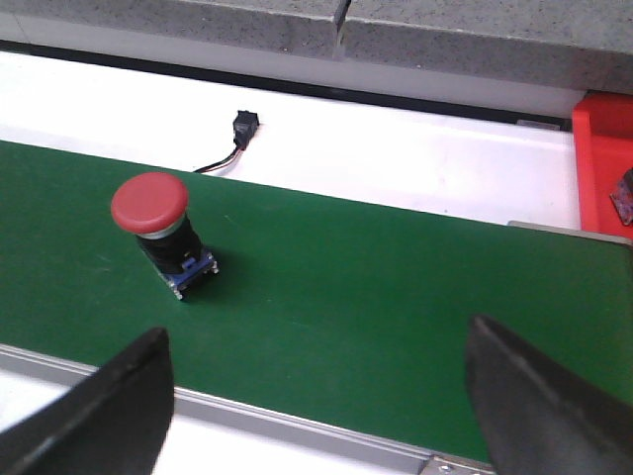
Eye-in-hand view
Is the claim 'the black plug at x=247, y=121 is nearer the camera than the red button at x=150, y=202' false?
Yes.
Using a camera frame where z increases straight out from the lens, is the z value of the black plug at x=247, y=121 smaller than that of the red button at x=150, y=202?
No.
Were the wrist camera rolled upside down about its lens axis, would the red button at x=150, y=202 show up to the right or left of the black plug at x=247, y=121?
Right.
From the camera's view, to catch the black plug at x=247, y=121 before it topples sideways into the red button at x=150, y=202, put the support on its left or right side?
Left.
